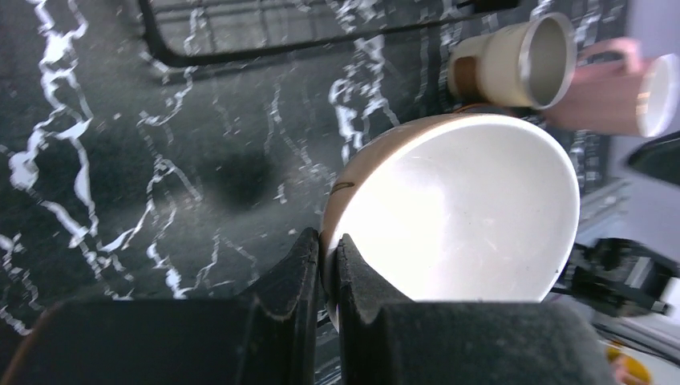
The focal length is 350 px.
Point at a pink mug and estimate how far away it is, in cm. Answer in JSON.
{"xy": [619, 100], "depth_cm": 35.7}
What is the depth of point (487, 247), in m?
0.17
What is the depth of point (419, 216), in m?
0.17
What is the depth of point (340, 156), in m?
0.30
